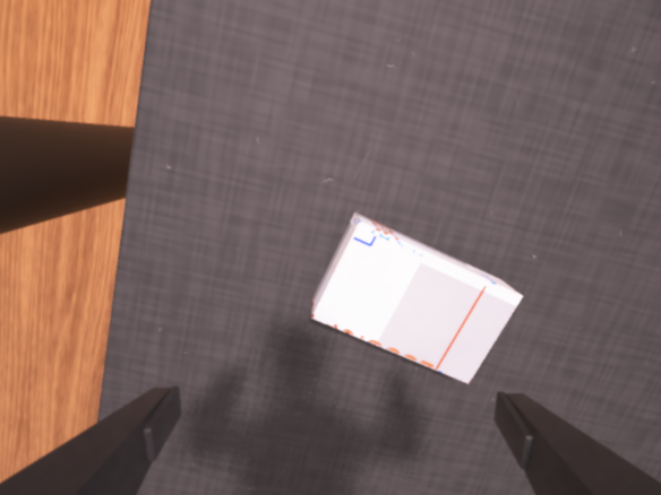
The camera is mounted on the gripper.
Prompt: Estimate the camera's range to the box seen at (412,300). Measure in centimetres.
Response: 20.4

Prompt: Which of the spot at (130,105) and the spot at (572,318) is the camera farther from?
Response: spot at (130,105)

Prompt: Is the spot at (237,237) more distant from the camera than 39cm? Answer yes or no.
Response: no

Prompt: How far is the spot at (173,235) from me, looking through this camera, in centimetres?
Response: 22.0

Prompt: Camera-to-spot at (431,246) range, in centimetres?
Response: 22.6

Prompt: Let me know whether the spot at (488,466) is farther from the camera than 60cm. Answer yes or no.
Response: no

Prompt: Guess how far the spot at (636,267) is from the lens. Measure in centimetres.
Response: 23.3

